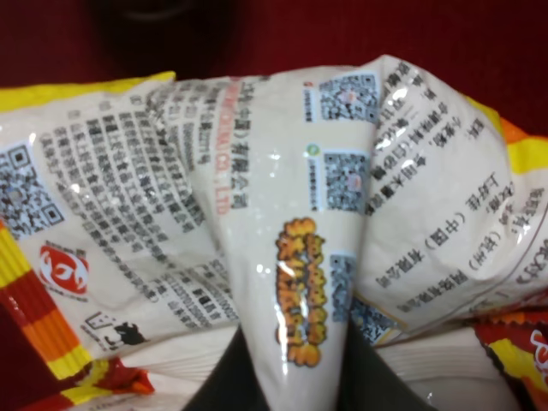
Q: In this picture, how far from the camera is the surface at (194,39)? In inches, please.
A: It's roughly 8.8 in from the lens.
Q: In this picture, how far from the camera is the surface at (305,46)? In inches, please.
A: It's roughly 8.6 in from the lens.
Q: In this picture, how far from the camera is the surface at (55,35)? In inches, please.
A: It's roughly 8.9 in from the lens.
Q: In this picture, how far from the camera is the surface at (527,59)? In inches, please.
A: It's roughly 8.4 in from the lens.
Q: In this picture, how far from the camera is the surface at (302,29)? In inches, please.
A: It's roughly 8.6 in from the lens.
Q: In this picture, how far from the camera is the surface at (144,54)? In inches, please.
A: It's roughly 8.9 in from the lens.
